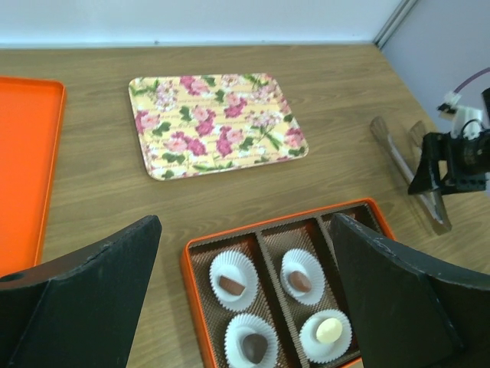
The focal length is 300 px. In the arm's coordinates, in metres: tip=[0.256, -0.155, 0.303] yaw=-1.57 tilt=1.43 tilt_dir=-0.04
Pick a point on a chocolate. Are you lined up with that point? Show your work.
Chocolate: pixel (254, 344)
Going straight down, the gripper lands at: (187, 311)
Error right in the picture ≈ 0.086 m
Error up in the picture ≈ -0.038 m
Picture right, in the arm's axes = (cos(yaw), sin(yaw)) = (cos(-1.57), sin(-1.57)) = (0.001, -1.000)
Picture up, in the arm's axes = (-sin(yaw), cos(yaw)) = (1.000, 0.001)
Move = error right × picture right + error up × picture up = 0.086 × (0.001, -1.000) + (-0.038) × (1.000, 0.001) = (-0.038, -0.086) m
New position = tip + move = (0.256, -0.155) + (-0.038, -0.086) = (0.218, -0.241) m
Length of the move = √((-0.038)² + (-0.086)²) = 0.094 m
Lined up (within 0.02 m)? 0.094 ≥ 0.02, so no
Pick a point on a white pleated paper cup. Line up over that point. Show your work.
White pleated paper cup: pixel (243, 325)
Going straight down, the gripper lands at: (187, 311)
Error right in the picture ≈ 0.071 m
Error up in the picture ≈ -0.017 m
Picture right, in the arm's axes = (cos(yaw), sin(yaw)) = (cos(-1.57), sin(-1.57)) = (0.001, -1.000)
Picture up, in the arm's axes = (-sin(yaw), cos(yaw)) = (1.000, 0.001)
Move = error right × picture right + error up × picture up = 0.071 × (0.001, -1.000) + (-0.017) × (1.000, 0.001) = (-0.017, -0.071) m
New position = tip + move = (0.256, -0.155) + (-0.017, -0.071) = (0.239, -0.226) m
Length of the move = √((-0.017)² + (-0.071)²) = 0.073 m
Lined up before the move (within 0.02 m)? 0.073 ≥ 0.02, so no
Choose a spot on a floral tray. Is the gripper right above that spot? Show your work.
Floral tray: pixel (203, 124)
Going straight down, the gripper lands at: (187, 311)
Error right in the picture ≈ -0.005 m (measured in the arm's xy plane; from this camera angle, the point appears right of the landing spot)
Error up in the picture ≈ 0.312 m
Picture right, in the arm's axes = (cos(yaw), sin(yaw)) = (cos(-1.57), sin(-1.57)) = (0.001, -1.000)
Picture up, in the arm's axes = (-sin(yaw), cos(yaw)) = (1.000, 0.001)
Move = error right × picture right + error up × picture up = -0.005 × (0.001, -1.000) + 0.312 × (1.000, 0.001) = (0.312, 0.005) m
New position = tip + move = (0.256, -0.155) + (0.312, 0.005) = (0.568, -0.150) m
Length of the move = √(0.312² + 0.005²) = 0.312 m
Lined up (within 0.02 m)? 0.312 ≥ 0.02, so no
